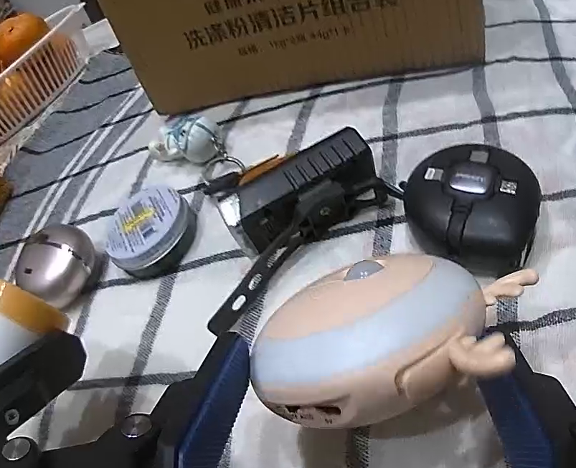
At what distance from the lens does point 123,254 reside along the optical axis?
20.7 centimetres

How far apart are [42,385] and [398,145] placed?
189 millimetres

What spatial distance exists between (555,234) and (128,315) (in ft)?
0.645

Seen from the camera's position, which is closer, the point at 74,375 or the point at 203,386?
the point at 203,386

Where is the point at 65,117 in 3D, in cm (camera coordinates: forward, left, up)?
(41.0, 23.6, 11.7)

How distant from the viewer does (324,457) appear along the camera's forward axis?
0.134 m

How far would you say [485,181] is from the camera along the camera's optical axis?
150 mm

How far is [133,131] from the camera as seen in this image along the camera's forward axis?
12.93 inches

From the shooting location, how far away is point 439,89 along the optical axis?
0.235 m

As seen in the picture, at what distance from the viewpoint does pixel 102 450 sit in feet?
0.237

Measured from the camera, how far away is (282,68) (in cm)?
26.6

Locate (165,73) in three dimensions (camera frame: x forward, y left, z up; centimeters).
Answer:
(28.4, 8.8, 10.9)

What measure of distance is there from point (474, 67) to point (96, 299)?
0.840ft

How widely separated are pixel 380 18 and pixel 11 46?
0.440 metres

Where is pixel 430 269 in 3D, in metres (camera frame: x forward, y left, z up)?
(0.108, -0.036, -0.009)

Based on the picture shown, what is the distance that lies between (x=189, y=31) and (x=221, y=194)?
109 millimetres

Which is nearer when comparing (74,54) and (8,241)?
(8,241)

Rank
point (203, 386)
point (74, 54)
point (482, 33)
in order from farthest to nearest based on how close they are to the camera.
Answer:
1. point (74, 54)
2. point (482, 33)
3. point (203, 386)

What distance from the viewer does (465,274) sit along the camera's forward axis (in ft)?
0.351

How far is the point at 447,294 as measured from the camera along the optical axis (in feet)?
0.326

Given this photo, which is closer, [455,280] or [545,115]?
[455,280]

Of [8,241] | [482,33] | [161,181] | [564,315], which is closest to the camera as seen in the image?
[564,315]

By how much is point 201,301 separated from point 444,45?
0.193m
